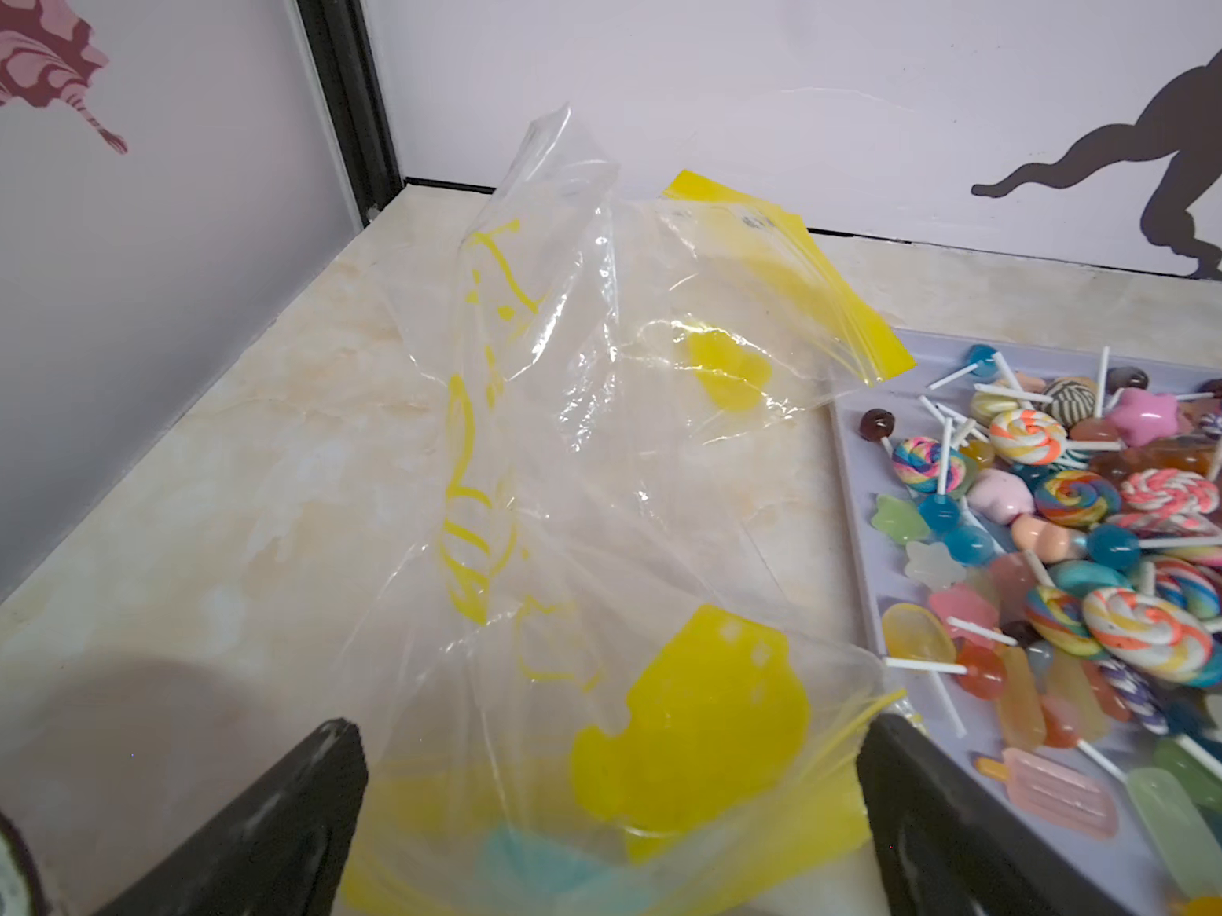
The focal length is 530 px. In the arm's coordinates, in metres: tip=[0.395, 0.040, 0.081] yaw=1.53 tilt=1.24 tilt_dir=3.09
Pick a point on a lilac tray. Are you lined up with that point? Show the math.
Lilac tray: at (1120, 862)
Going straight down, the gripper lands at: (594, 835)
Error right in the picture ≈ 0.141 m
Error up in the picture ≈ -0.005 m
Picture right, in the arm's axes = (cos(yaw), sin(yaw)) = (cos(1.53), sin(1.53)) = (0.041, 0.999)
Picture up, in the arm's axes = (-sin(yaw), cos(yaw)) = (-0.999, 0.041)
Move = error right × picture right + error up × picture up = 0.141 × (0.041, 0.999) + (-0.005) × (-0.999, 0.041) = (0.011, 0.141) m
New position = tip + move = (0.395, 0.040) + (0.011, 0.141) = (0.406, 0.181) m
Distance to move = √(0.011² + 0.141²) = 0.141 m
Lined up (within 0.02 m)? 0.141 ≥ 0.02, so no
